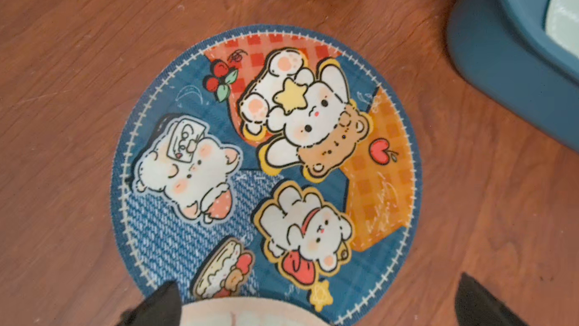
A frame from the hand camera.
Grasp planning: width of the blue cartoon coaster at [266, 188]?
A. 122 mm B. 184 mm C. 81 mm D. 54 mm
Answer:
B
